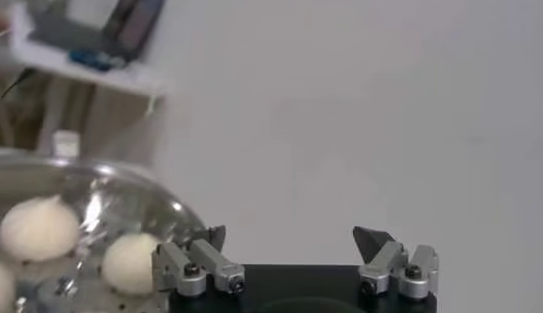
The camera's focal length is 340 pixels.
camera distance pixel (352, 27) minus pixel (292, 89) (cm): -9.0
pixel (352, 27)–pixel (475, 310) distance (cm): 42.6
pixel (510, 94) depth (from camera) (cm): 35.6
